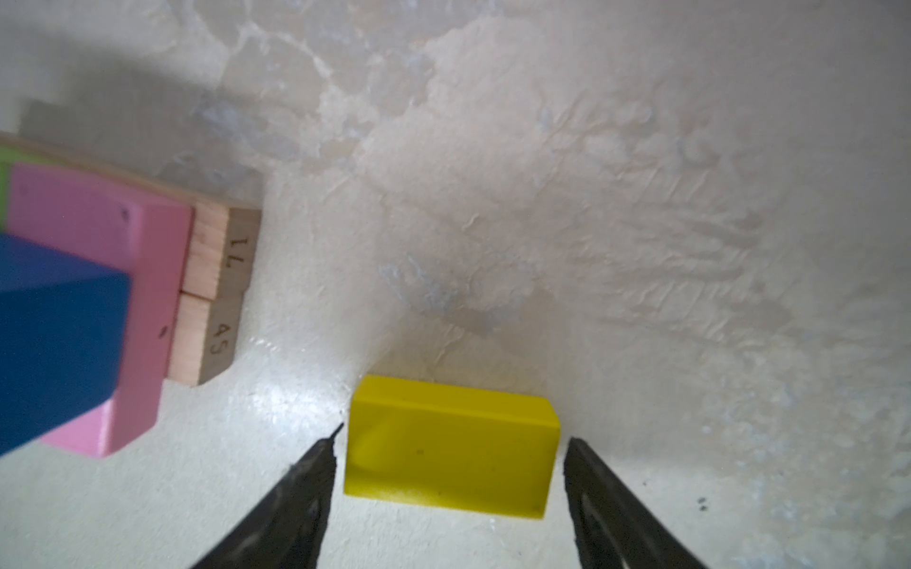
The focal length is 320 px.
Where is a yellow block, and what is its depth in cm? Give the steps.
Position in the image: (444, 445)
Endpoints: (348, 433), (553, 460)
Apparent size = sqrt((553 - 348)^2 + (460 - 433)^2) = 207 px
Physical size ≈ 5.7 cm
Depth = focal length * physical size / apparent size = 320 * 5.7 / 207 = 8.8 cm
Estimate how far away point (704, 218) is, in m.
0.096
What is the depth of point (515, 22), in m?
0.089
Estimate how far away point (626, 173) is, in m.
0.095
